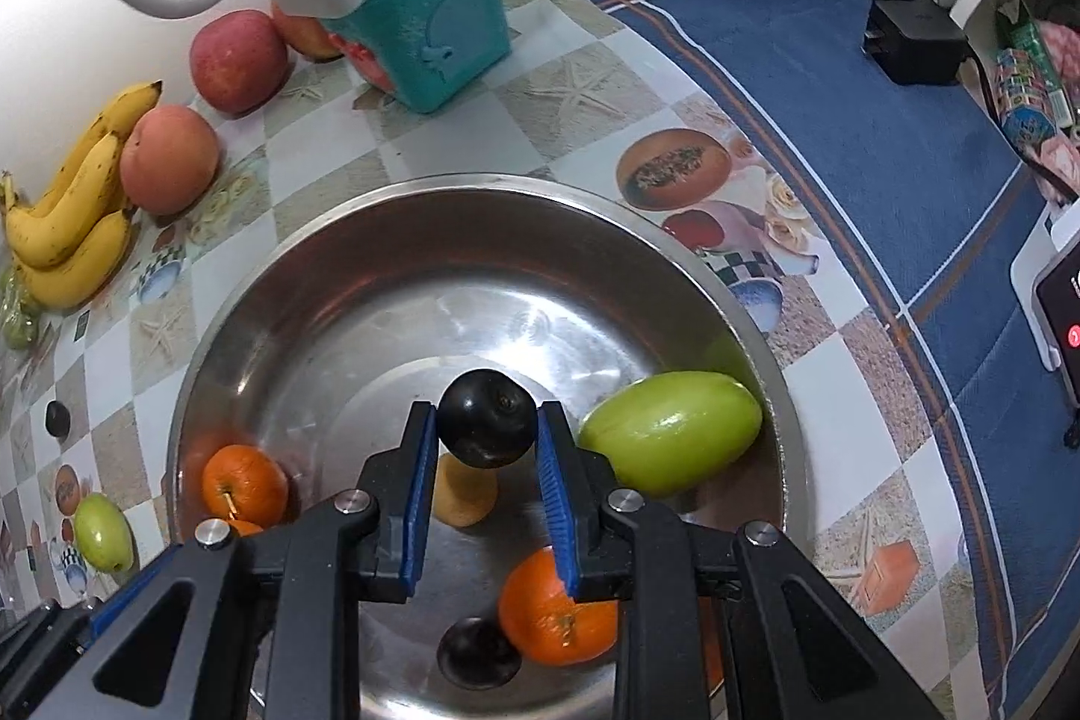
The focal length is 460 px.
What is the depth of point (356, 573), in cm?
6.5
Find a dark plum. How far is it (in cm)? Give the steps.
Pixel: (485, 417)
Edges: (455, 456), (518, 384)
Size in pixels = sqrt((518 - 455)^2 + (456 - 384)^2) = 96 px
Real size: about 2.5 cm
Depth = focal length * real size / size in pixels = 460 * 2.5 / 96 = 12.0 cm
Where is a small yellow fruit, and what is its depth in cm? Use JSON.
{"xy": [465, 494], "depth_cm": 13.2}
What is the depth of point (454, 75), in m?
0.206
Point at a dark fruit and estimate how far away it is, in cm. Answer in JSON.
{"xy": [480, 651], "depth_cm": 11.2}
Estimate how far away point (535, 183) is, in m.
0.150
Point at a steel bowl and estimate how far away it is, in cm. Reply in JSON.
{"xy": [334, 263], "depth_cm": 17.5}
